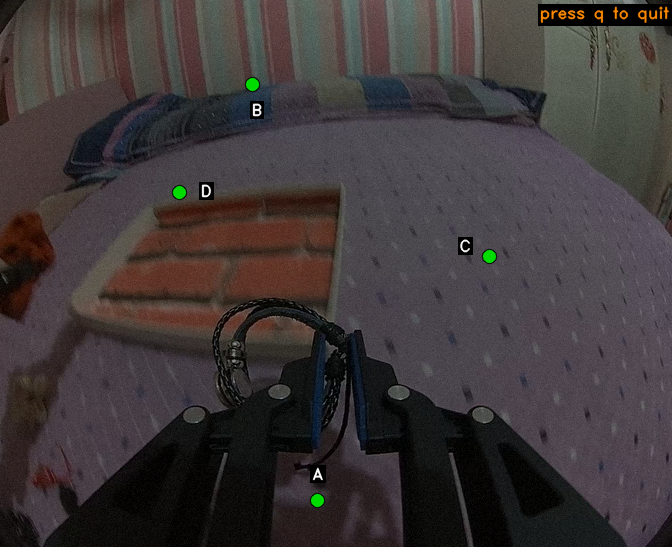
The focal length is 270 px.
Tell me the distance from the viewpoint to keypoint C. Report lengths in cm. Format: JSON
{"value_cm": 27.4}
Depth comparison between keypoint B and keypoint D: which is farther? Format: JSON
{"value": "keypoint B"}
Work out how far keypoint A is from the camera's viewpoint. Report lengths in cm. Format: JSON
{"value_cm": 12.1}
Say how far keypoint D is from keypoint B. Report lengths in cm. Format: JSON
{"value_cm": 116.6}
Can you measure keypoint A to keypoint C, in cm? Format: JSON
{"value_cm": 28.2}
